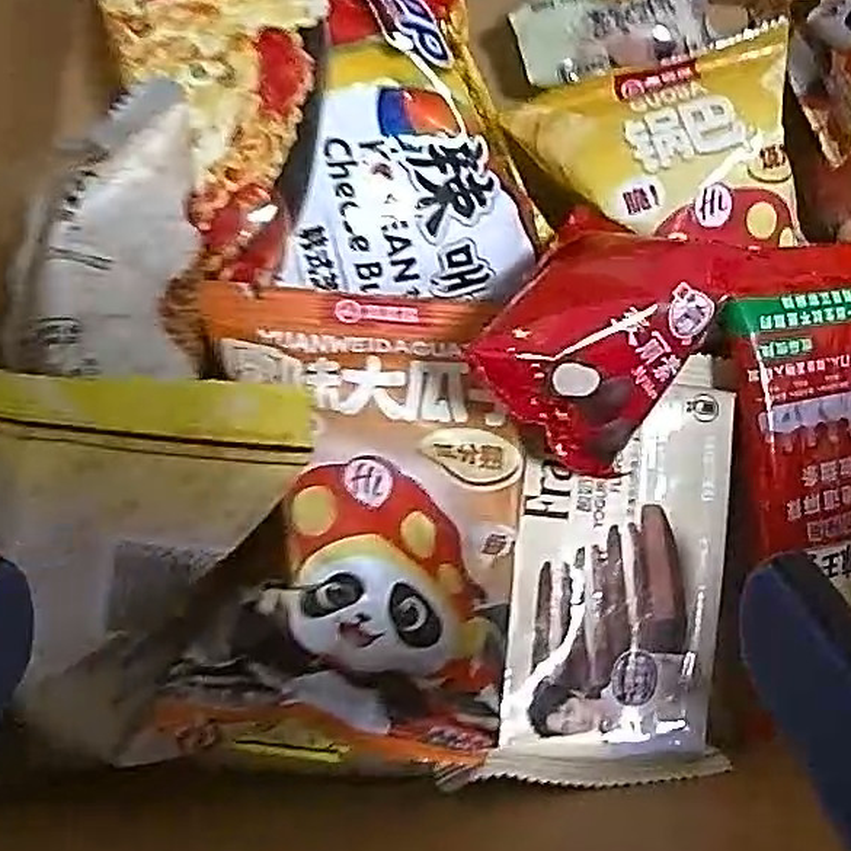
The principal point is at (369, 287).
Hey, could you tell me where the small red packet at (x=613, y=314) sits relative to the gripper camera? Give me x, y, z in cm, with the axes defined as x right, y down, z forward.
(4.7, 0.4, 17.8)
